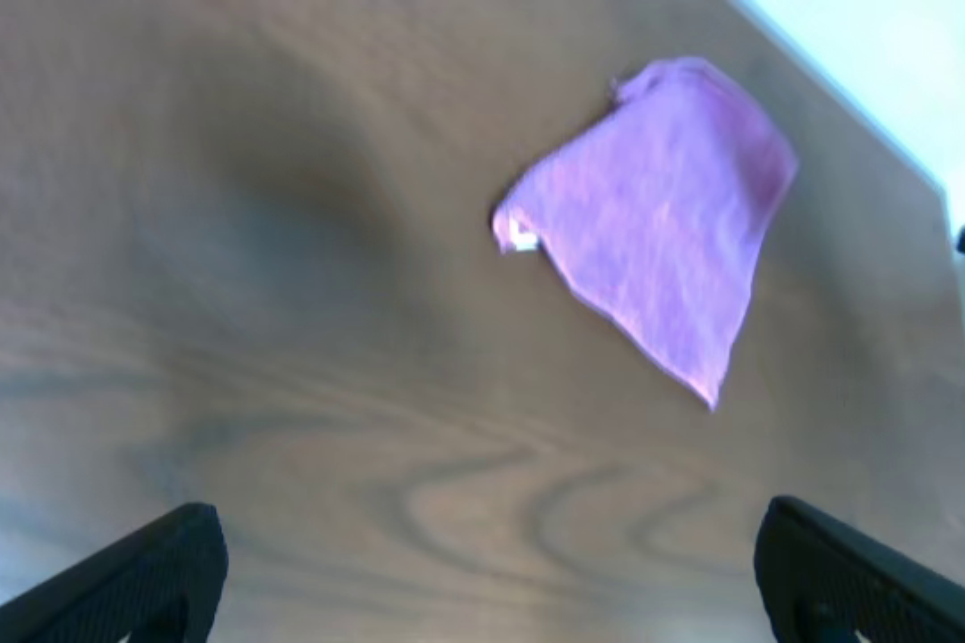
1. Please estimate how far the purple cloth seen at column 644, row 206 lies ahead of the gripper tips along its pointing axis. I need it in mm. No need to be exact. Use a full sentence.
Looking down the gripper's axis, the fingertips are behind the purple cloth by 388 mm.
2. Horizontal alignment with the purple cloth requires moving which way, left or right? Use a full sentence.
To center on the purple cloth, the arm must translate right.
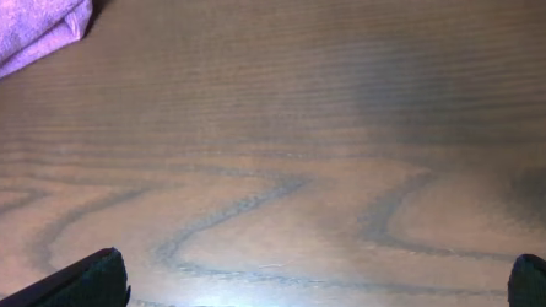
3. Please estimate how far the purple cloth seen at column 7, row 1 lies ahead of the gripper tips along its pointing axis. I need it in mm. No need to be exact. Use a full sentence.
Looking down the gripper's axis, the fingertips are behind the purple cloth by 228 mm.
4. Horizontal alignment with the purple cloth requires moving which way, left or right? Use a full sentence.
To center on the purple cloth, the arm must translate left.
